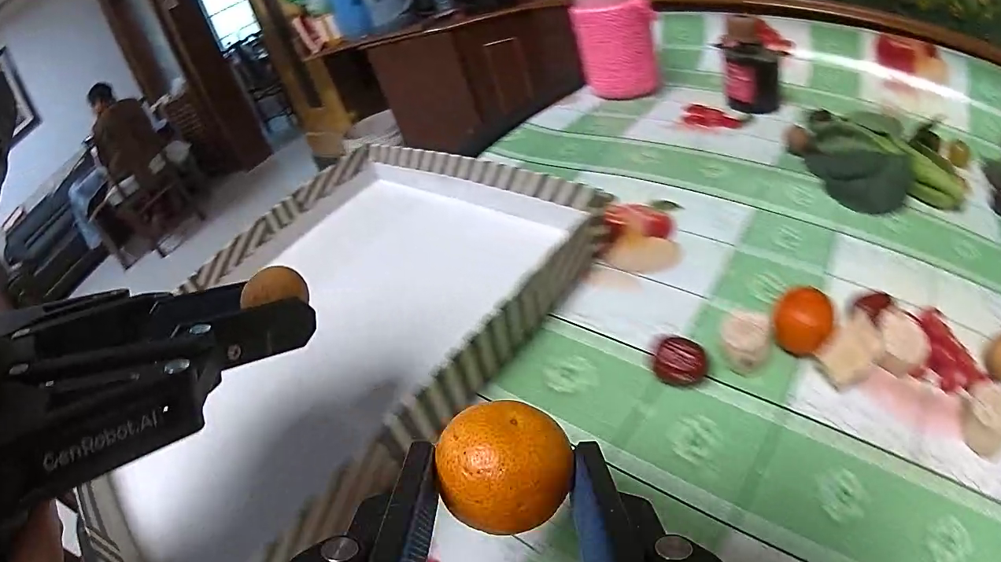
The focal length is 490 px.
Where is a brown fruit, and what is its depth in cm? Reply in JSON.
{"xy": [275, 281], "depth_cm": 16.9}
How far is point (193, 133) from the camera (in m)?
3.099
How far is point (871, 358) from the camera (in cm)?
16.3
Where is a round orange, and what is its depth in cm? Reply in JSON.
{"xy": [803, 317], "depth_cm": 18.5}
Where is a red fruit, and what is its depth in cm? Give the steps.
Location: (681, 363)
Opposite edges: (679, 336), (679, 385)
Size in the image = 385 − 336 = 49 px
Actual size ≈ 2.1 cm
Distance = focal length × actual size ÷ size in the image = 490 × 2.1 ÷ 49 = 21.0 cm
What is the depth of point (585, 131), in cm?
41.0
